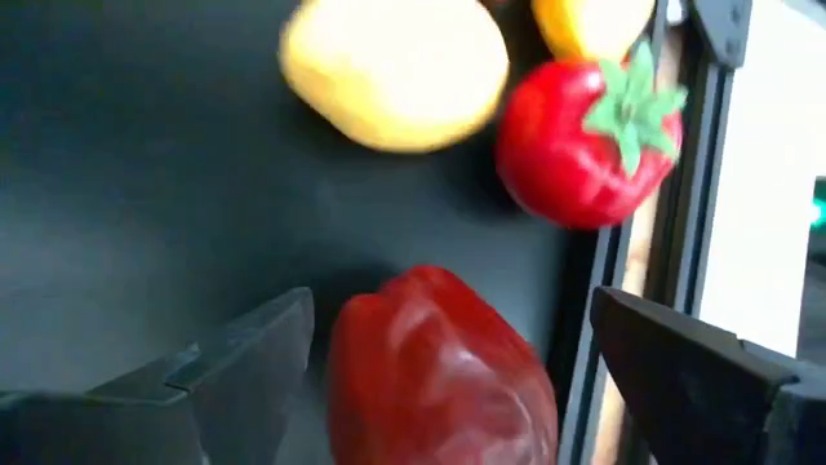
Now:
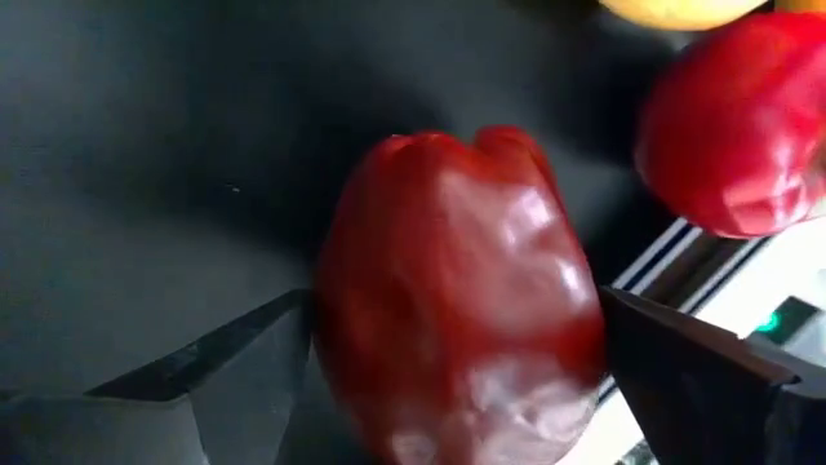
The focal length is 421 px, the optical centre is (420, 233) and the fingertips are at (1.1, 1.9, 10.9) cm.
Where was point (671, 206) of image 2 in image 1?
[563, 223]
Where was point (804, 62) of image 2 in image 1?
[558, 100]
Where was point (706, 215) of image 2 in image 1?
[582, 217]
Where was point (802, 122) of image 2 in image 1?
[581, 133]
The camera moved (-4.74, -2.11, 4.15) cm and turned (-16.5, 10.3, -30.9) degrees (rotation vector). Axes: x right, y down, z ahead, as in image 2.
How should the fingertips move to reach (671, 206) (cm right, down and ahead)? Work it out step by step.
In image 1: (563, 223)
Lens distortion: small
Corrected for the turn = (563, 223) rotated by (16.5, -10.3, 30.9) degrees = (505, 162)
Disparity in x = 505 - 671 = -166 px
Pixels from centre = 505 - 420 = 85 px
Depth = (focal length * move right - pixels from centre * move ahead) / disparity = (421 * (-4.74) - 85 * 4.15) / (-166) = (-1995.54 - 352.75) / (-166) = -2348.29 / (-166) = 14.1 cm
Right of the camera = (x - centre x) * depth / focal length = (671 - 420) * 14.1 / 421 = 8.4 cm
Down from the camera = (y - centre y) * depth / focal length = (206 - 233) * 14.1 / 421 = -0.9 cm
From the fingertips = (right, down, depth) - fingertips = (8.4, -0.9, 14.1) - (1.1, 1.9, 10.9) = (7.3, -2.8, 3.2) cm
Between the fingers? no
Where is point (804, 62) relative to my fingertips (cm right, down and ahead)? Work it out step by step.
In image 1: (558, 100)
Lens distortion: small
Corrected for the turn = (558, 100) rotated by (16.5, -10.3, 30.9) degrees = (575, 49)
Disparity in x = 575 - 804 = -229 px
Pixels from centre = 575 - 420 = 155 px
Depth = (focal length * move right - pixels from centre * move ahead) / disparity = (421 * (-4.74) - 155 * 4.15) / (-229) = (-1995.54 - 643.25) / (-229) = -2638.79 / (-229) = 11.5 cm
Right of the camera = (x - centre x) * depth / focal length = (804 - 420) * 11.5 / 421 = 10.5 cm
Down from the camera = (y - centre y) * depth / focal length = (62 - 233) * 11.5 / 421 = -4.7 cm
From the fingertips = (right, down, depth) - fingertips = (10.5, -4.7, 11.5) - (1.1, 1.9, 10.9) = (9.4, -6.6, 0.6) cm
Between the fingers? no
